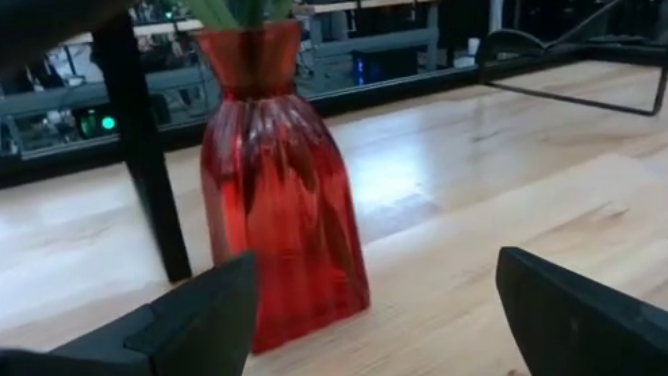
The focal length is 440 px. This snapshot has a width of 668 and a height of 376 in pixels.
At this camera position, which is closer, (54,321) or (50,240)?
(54,321)

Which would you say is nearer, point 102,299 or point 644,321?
point 644,321

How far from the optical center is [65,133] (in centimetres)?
261.6

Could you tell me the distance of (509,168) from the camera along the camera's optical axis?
295mm

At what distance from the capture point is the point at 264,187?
143mm

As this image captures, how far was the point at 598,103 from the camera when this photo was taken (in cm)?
41.2

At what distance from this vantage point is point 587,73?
1.759ft

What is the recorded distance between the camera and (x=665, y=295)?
0.552 feet

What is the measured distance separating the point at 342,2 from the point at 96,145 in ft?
10.756

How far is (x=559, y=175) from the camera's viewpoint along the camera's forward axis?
0.277 meters

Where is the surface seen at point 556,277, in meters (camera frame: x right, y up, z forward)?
(0.044, -0.018, 0.085)

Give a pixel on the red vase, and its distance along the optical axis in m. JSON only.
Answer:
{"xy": [279, 176], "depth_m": 0.144}

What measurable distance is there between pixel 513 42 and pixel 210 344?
621 millimetres

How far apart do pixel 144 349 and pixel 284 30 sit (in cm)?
10.4

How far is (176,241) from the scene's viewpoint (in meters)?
0.196

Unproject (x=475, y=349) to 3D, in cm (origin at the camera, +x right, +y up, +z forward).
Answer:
(5.0, -5.7, 15.2)

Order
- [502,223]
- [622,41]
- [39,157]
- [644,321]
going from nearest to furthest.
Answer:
[644,321]
[502,223]
[39,157]
[622,41]

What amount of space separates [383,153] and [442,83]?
21.7cm
